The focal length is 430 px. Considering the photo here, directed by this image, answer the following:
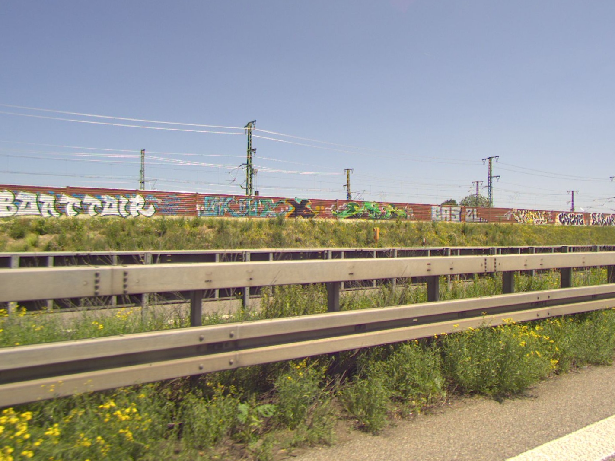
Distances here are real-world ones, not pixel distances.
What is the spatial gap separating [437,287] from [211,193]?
1310 inches

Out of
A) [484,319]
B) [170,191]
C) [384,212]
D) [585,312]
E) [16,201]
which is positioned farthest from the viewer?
[384,212]

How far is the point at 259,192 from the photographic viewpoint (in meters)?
40.8

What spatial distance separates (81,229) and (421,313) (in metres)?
31.4

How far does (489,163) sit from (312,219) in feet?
147

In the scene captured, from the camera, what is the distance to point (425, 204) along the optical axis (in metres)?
52.0

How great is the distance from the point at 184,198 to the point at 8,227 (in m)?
12.9

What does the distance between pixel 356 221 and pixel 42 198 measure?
27.7 metres

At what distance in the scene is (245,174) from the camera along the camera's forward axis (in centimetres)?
4965

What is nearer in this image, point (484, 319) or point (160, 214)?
point (484, 319)

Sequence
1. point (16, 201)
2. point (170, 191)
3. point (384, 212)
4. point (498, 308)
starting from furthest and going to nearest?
point (384, 212)
point (170, 191)
point (16, 201)
point (498, 308)

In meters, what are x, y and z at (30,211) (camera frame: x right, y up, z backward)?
(-20.43, 1.33, -31.30)

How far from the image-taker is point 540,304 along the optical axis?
5150 mm

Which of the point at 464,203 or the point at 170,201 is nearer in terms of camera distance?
the point at 170,201

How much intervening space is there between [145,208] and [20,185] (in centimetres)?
882

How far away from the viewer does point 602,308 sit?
564 centimetres

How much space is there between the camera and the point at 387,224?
1804 inches

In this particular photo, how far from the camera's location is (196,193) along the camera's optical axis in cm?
3763

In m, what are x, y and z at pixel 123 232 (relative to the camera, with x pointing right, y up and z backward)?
(-13.44, -0.14, -31.09)

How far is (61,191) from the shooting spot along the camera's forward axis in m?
32.3

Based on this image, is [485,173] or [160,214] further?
[485,173]

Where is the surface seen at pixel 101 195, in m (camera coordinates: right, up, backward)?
(-16.39, 2.73, -33.71)

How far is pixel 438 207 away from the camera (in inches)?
2090
